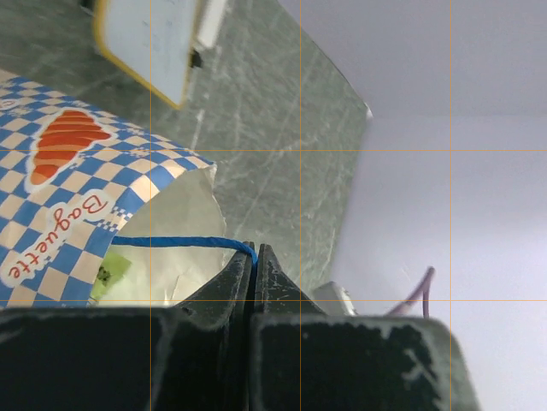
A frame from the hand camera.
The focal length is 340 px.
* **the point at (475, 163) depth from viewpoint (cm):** 88.2
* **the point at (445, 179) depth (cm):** 91.9
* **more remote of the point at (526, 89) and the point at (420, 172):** point at (420, 172)
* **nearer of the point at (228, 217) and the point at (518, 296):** point at (228, 217)
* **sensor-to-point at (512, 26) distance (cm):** 58.1
